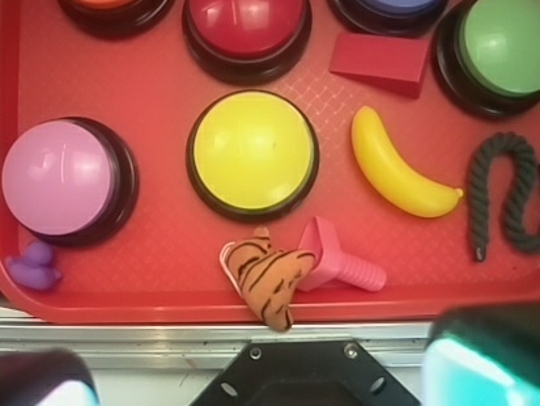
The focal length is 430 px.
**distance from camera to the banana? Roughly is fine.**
27cm.

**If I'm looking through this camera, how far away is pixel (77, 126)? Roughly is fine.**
26cm.

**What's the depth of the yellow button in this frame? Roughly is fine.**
26cm.

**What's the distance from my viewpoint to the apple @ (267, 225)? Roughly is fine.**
Apple not visible.

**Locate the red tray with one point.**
(1, 164)

